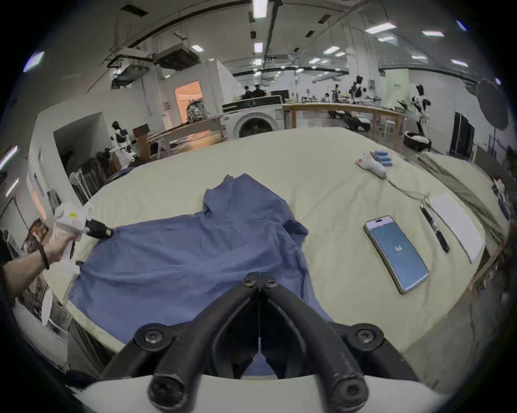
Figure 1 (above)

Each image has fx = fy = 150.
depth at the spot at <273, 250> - 231 mm
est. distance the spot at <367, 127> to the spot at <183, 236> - 4613 mm
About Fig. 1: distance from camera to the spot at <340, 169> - 427 mm
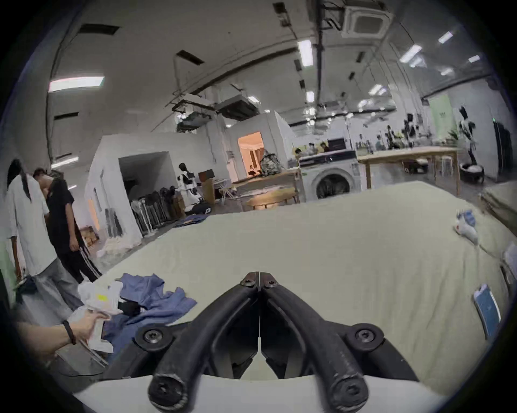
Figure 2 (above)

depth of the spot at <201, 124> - 5746 mm
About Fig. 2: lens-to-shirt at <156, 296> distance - 405 mm
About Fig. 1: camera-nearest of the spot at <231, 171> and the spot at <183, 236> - The spot at <183, 236>
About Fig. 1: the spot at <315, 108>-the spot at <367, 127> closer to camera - The spot at <315, 108>
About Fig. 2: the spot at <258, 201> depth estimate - 2012 mm
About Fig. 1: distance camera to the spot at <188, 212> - 380 mm
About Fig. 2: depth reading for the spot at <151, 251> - 780 mm
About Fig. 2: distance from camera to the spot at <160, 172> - 4954 mm
